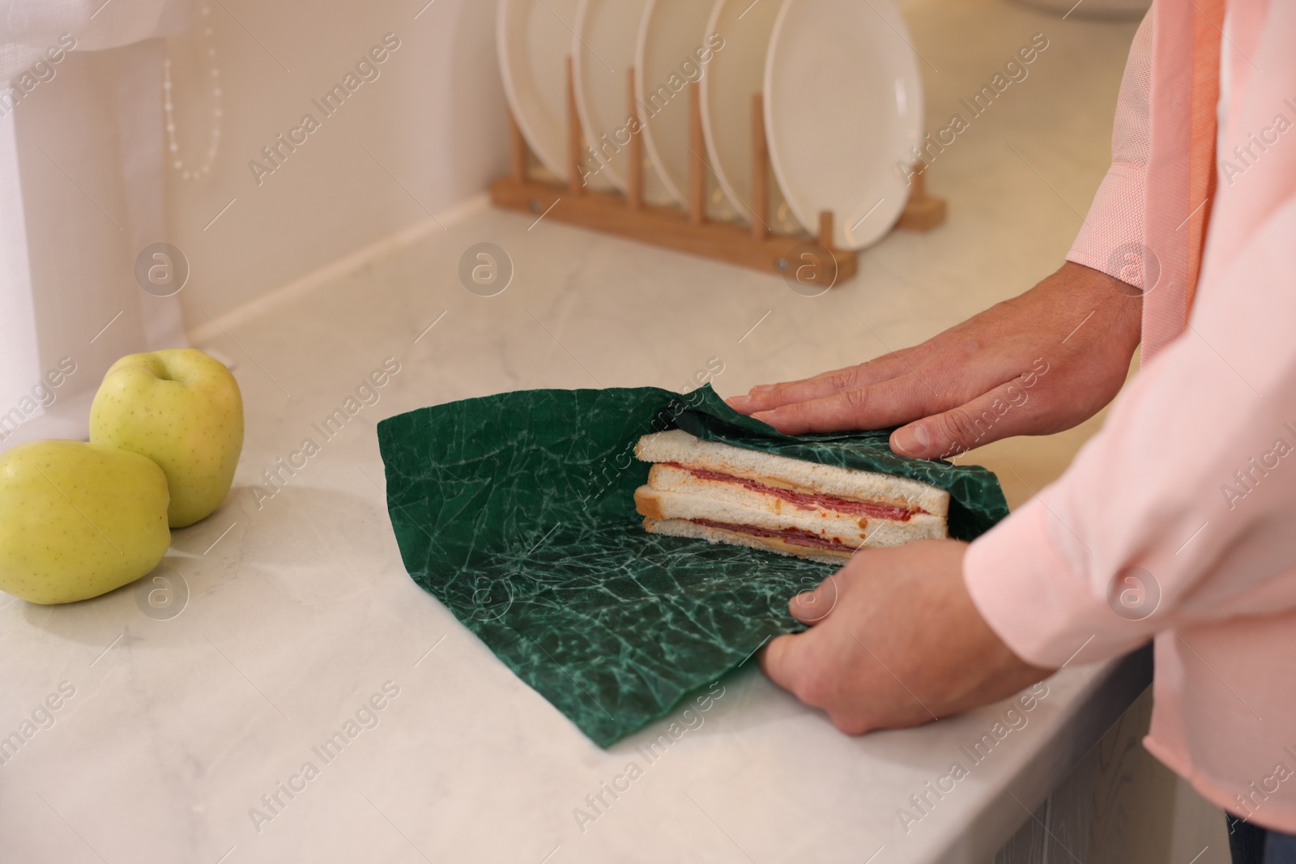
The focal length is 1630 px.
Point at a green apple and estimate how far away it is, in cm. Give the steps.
Location: (175, 423)
Opposite edges: (129, 354), (224, 499)
Size in pixels = sqrt((224 - 129)**2 + (499 - 354)**2) = 173 px
Actual size ~ 7.7 cm
Distance = focal length * actual size / size in pixels = 1630 * 7.7 / 173 = 72.5 cm
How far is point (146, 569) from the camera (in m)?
0.69
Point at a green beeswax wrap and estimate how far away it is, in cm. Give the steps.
Location: (591, 551)
Opposite edges: (394, 525), (991, 525)
Size in pixels = 991 - 394 = 597 px
Actual size ~ 25.1 cm
Distance = focal length * actual size / size in pixels = 1630 * 25.1 / 597 = 68.5 cm
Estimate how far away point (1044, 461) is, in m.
0.77
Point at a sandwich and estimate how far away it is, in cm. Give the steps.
Location: (781, 499)
Opposite edges: (641, 486), (946, 522)
Size in pixels = sqrt((946 - 641)**2 + (522 - 486)**2) = 307 px
Actual size ~ 13.0 cm
Distance = focal length * actual size / size in pixels = 1630 * 13.0 / 307 = 69.0 cm
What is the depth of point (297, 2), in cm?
93.4
